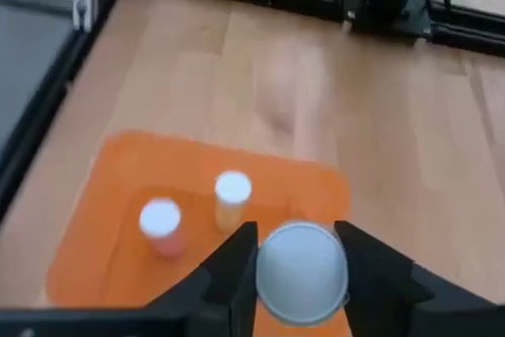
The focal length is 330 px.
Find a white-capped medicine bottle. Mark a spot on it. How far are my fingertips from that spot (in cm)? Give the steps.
Where the fingertips would meet: pixel (300, 242), depth ≈ 10.9 cm
White-capped medicine bottle: pixel (300, 271), depth ≈ 8.7 cm
Ahead = object depth - fingertip depth = 8.7 - 10.9 = -2.2 cm
Right of the fingertips ≈ -0.2 cm
Down from the fingertips ≈ 0.4 cm
Total distance = √(ahead² + right² + down²) = √((-2.2)² + (-0.2)² + 0.4²) = 2.2 cm
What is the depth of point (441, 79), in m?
0.452
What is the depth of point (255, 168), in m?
0.274
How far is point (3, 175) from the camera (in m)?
0.277
